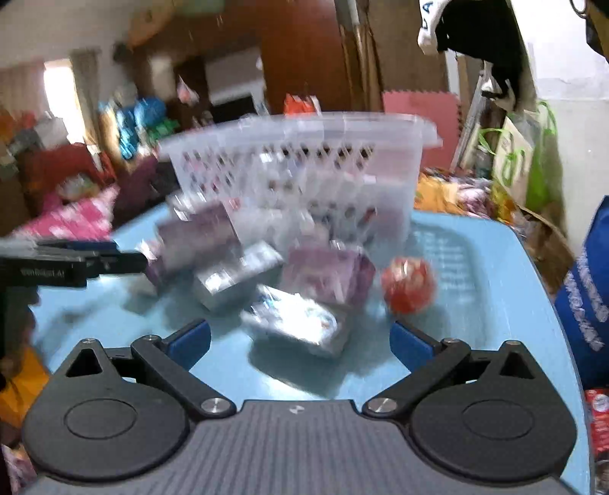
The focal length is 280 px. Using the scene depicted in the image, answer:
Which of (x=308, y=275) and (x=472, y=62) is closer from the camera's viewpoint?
(x=308, y=275)

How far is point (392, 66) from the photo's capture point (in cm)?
220.1

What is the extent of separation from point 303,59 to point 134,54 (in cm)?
243.7

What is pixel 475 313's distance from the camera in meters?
0.189

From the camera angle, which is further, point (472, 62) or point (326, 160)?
point (472, 62)

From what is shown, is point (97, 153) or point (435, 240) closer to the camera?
point (435, 240)

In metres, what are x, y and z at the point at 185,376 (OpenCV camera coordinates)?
(-0.030, 0.032, 0.065)

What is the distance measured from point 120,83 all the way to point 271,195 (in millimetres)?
4215

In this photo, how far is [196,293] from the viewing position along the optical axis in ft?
0.713

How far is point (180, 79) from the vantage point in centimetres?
260.3

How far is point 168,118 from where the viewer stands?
2.838m

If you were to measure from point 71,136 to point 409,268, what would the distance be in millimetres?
4000

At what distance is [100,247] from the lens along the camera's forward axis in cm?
23.0

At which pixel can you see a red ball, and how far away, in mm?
(408, 286), 178 mm

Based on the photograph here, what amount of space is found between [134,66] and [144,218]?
3764 mm

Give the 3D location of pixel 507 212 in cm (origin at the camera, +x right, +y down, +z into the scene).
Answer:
(76.9, -15.8, 85.7)

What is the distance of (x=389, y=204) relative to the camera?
224mm

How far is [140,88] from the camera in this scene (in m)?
2.782

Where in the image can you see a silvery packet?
[293,320]
